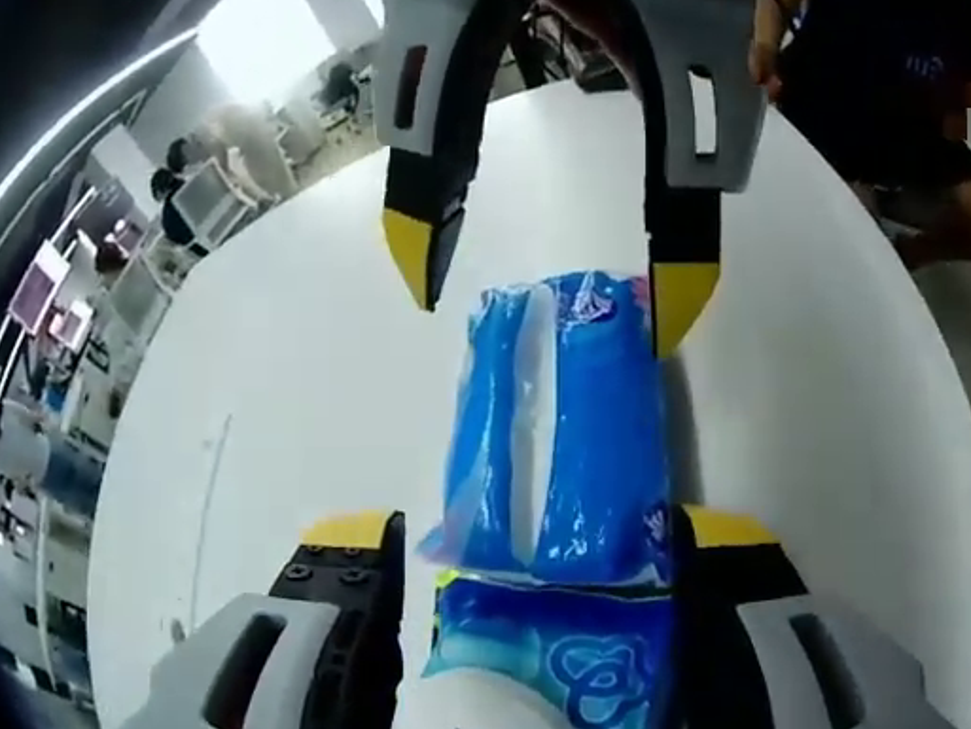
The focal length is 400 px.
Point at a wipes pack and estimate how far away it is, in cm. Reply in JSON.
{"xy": [555, 480], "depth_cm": 12.6}
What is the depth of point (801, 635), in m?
0.04
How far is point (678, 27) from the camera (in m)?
0.07
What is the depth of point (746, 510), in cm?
14.3
